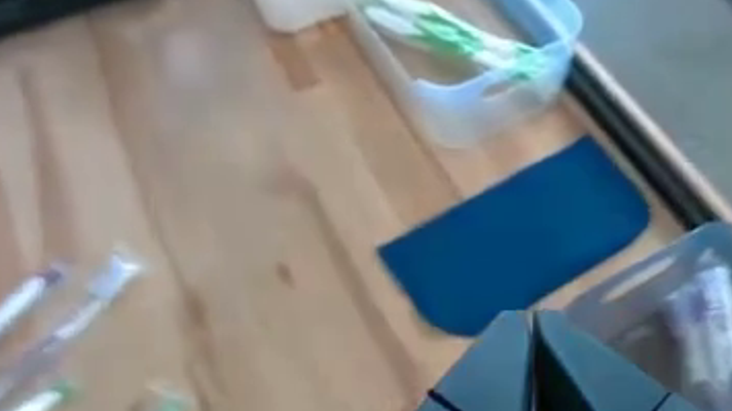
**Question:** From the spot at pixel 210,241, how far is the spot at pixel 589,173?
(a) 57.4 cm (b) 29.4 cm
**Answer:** b

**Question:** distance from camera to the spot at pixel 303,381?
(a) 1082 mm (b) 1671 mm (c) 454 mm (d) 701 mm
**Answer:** c

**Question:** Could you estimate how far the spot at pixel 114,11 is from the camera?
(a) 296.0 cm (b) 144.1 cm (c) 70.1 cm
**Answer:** c

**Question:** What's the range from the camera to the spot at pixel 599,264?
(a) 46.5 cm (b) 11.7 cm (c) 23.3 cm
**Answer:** a

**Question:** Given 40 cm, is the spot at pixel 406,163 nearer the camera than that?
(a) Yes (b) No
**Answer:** b

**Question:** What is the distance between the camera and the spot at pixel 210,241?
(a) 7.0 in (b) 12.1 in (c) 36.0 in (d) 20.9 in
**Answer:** d

